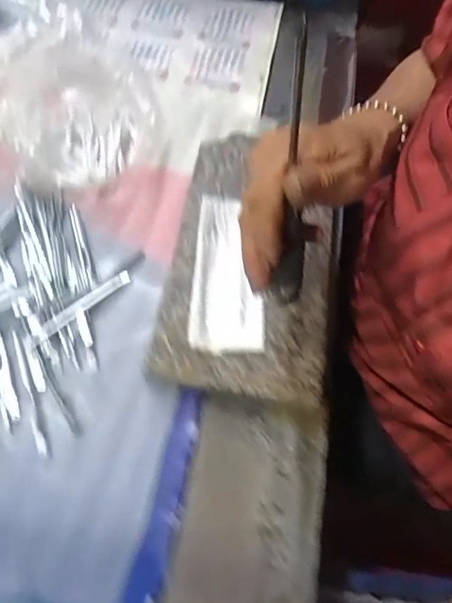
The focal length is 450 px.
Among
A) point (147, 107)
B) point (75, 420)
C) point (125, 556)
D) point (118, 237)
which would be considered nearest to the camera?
point (125, 556)

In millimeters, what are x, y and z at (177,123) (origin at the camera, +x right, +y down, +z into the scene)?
(-51, -186, 460)

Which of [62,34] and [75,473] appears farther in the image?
[62,34]

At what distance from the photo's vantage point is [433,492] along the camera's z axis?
450 millimetres

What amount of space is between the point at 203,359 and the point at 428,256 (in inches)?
6.83

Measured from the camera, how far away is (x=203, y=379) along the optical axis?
346mm

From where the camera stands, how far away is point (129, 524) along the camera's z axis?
32.3 centimetres

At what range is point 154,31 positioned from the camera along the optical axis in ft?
1.698

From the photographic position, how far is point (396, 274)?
316mm

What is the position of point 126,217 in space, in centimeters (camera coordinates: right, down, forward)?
(-9.3, -7.9, 41.6)

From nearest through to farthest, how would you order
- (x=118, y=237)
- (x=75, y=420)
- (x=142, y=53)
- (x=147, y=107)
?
(x=75, y=420) → (x=118, y=237) → (x=147, y=107) → (x=142, y=53)

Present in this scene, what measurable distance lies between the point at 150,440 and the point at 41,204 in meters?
0.234

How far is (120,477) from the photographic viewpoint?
333 mm

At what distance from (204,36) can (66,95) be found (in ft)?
0.624

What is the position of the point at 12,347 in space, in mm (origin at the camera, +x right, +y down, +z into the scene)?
(-174, 37, 368)

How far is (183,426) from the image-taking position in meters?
0.351

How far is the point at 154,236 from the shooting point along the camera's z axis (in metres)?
0.415

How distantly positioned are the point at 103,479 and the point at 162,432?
0.052 m

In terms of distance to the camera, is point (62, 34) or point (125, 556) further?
point (62, 34)

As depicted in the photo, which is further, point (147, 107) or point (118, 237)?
point (147, 107)

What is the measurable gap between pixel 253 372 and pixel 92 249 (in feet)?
0.601

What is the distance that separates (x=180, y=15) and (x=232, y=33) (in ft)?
0.233

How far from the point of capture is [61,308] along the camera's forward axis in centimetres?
37.4
